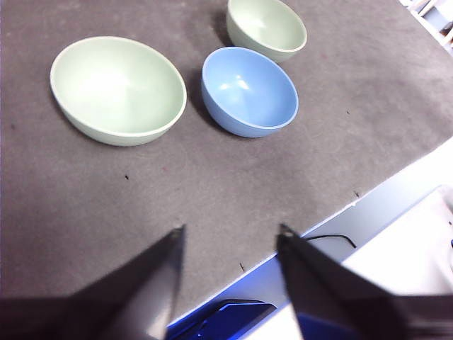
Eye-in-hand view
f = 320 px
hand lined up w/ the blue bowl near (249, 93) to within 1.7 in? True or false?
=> True.
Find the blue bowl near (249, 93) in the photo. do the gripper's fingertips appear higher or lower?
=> Lower.
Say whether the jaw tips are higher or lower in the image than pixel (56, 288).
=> Higher.
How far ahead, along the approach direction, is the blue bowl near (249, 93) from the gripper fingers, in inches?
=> 14.9
